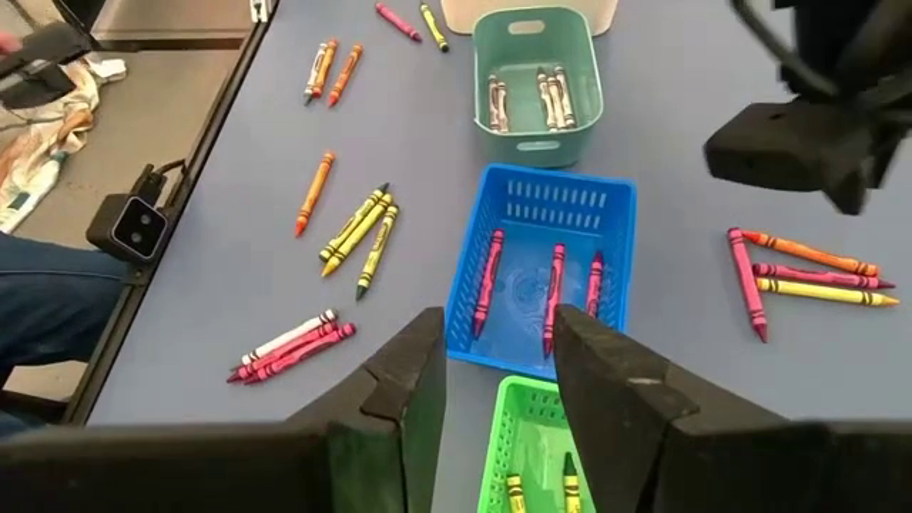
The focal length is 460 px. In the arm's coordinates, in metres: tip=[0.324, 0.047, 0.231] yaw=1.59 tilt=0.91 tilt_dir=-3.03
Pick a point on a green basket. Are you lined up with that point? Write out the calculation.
Green basket: pixel (530, 443)
Spot straight below the gripper: (510, 459)
Offset right in the image ≈ 0.014 m
Offset up in the image ≈ 0.013 m
Image right, in the arm's axes = (cos(yaw), sin(yaw)) = (cos(1.59), sin(1.59)) = (-0.019, 1.000)
Image up, in the arm's axes = (-sin(yaw), cos(yaw)) = (-1.000, -0.019)
Move = offset right × image right + offset up × image up = 0.014 × (-0.019, 1.000) + 0.013 × (-1.000, -0.019) = (-0.013, 0.014) m
Goal = tip + move = (0.324, 0.047) + (-0.013, 0.014) = (0.311, 0.061) m
Distance to move = √((-0.013)² + 0.014²) = 0.019 m
Lined up (within 0.02 m)? 0.019 < 0.02, so yes
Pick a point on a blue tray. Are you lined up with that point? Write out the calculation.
Blue tray: pixel (552, 207)
Spot straight below the gripper: (510, 459)
Offset right in the image ≈ 0.045 m
Offset up in the image ≈ 0.182 m
Image right, in the arm's axes = (cos(yaw), sin(yaw)) = (cos(1.59), sin(1.59)) = (-0.019, 1.000)
Image up, in the arm's axes = (-sin(yaw), cos(yaw)) = (-1.000, -0.019)
Move = offset right × image right + offset up × image up = 0.045 × (-0.019, 1.000) + 0.182 × (-1.000, -0.019) = (-0.183, 0.042) m
Goal = tip + move = (0.324, 0.047) + (-0.183, 0.042) = (0.141, 0.089) m
Distance to move = √((-0.183)² + 0.042²) = 0.188 m
Lined up (within 0.02 m)? 0.188 ≥ 0.02, so no
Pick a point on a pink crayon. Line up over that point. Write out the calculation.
Pink crayon: pixel (736, 237)
Spot straight below the gripper: (510, 459)
Offset right in the image ≈ 0.184 m
Offset up in the image ≈ 0.155 m
Image right, in the arm's axes = (cos(yaw), sin(yaw)) = (cos(1.59), sin(1.59)) = (-0.019, 1.000)
Image up, in the arm's axes = (-sin(yaw), cos(yaw)) = (-1.000, -0.019)
Move = offset right × image right + offset up × image up = 0.184 × (-0.019, 1.000) + 0.155 × (-1.000, -0.019) = (-0.158, 0.181) m
Goal = tip + move = (0.324, 0.047) + (-0.158, 0.181) = (0.166, 0.228) m
Distance to move = √((-0.158)² + 0.181²) = 0.240 m
Lined up before the move (within 0.02 m)? 0.240 ≥ 0.02, so no
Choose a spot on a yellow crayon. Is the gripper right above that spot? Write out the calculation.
Yellow crayon: pixel (865, 298)
Spot straight below the gripper: (510, 459)
Offset right in the image ≈ 0.257 m
Offset up in the image ≈ 0.102 m
Image right, in the arm's axes = (cos(yaw), sin(yaw)) = (cos(1.59), sin(1.59)) = (-0.019, 1.000)
Image up, in the arm's axes = (-sin(yaw), cos(yaw)) = (-1.000, -0.019)
Move = offset right × image right + offset up × image up = 0.257 × (-0.019, 1.000) + 0.102 × (-1.000, -0.019) = (-0.107, 0.255) m
Goal = tip + move = (0.324, 0.047) + (-0.107, 0.255) = (0.217, 0.302) m
Distance to move = √((-0.107)² + 0.255²) = 0.277 m
Lined up (within 0.02 m)? 0.277 ≥ 0.02, so no
